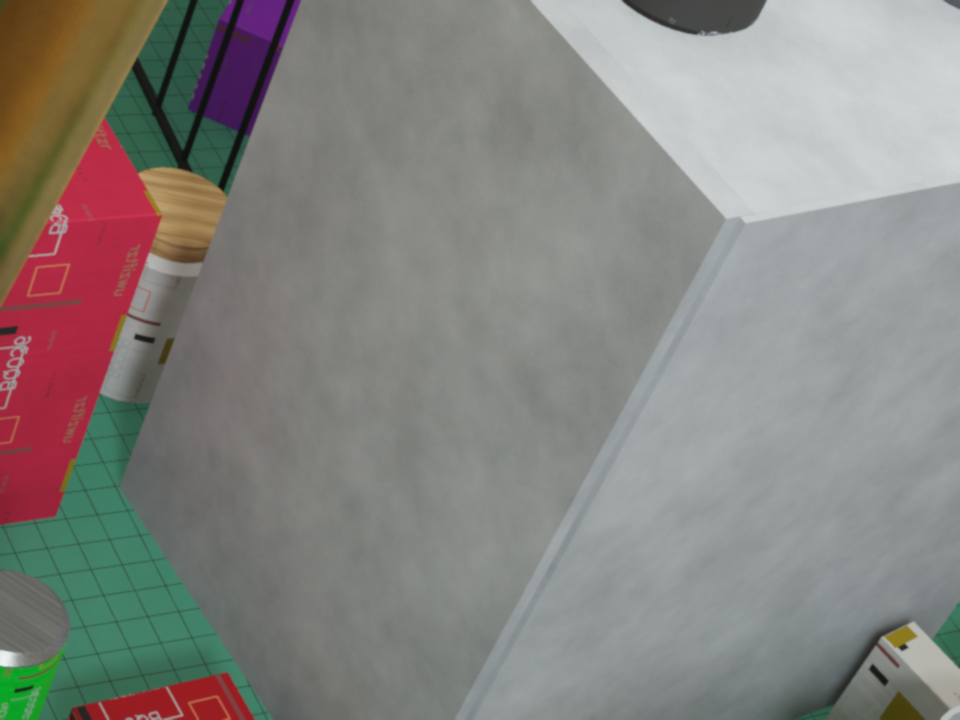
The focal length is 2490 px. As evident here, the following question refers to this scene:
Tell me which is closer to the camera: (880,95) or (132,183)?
(880,95)

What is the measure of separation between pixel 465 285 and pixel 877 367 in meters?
0.187

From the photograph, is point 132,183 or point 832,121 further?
point 132,183

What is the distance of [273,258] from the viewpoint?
45.64 inches

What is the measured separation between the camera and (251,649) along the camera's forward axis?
1232mm

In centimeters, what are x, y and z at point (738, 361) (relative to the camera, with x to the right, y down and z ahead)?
(10.5, 0.1, 100.7)

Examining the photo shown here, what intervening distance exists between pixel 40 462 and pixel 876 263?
1.470ft

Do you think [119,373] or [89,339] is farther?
[119,373]

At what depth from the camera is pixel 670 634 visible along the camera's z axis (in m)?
1.172

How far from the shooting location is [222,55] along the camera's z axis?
4.800ft

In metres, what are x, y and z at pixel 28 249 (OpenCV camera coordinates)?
(-0.180, -0.044, 0.995)

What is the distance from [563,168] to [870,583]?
380 millimetres

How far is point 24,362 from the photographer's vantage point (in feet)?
3.852

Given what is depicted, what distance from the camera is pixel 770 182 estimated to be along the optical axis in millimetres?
955

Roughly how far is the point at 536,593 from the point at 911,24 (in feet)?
0.974

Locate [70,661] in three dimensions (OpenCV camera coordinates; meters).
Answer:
(-0.199, 0.146, 1.209)

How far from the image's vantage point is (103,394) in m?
1.343

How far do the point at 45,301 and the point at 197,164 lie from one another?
0.391 metres

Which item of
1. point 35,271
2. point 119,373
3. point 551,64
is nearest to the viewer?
point 551,64

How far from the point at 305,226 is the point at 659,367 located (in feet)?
0.741

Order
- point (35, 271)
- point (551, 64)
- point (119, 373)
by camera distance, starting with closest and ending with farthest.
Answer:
point (551, 64) < point (35, 271) < point (119, 373)

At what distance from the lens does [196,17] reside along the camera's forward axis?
1.642 metres

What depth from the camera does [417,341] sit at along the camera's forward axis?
1.084 metres
